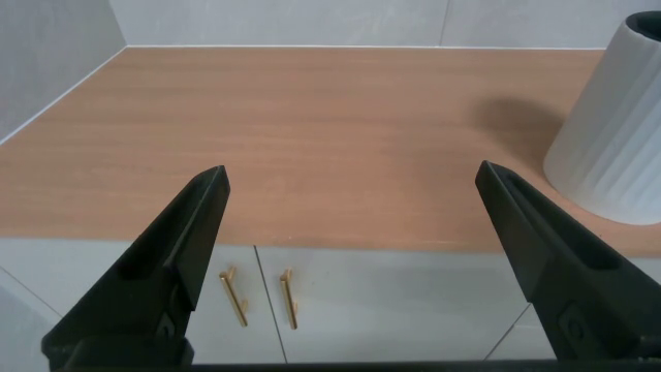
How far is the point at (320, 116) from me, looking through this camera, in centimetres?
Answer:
55.8 centimetres.
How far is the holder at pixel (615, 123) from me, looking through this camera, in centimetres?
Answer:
34.2 centimetres.
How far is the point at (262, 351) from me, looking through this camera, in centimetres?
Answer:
69.7 centimetres.
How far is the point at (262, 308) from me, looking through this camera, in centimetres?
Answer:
52.9 centimetres.
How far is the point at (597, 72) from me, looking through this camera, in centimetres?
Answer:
35.9 centimetres.
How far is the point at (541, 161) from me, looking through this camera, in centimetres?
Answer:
46.9 centimetres.
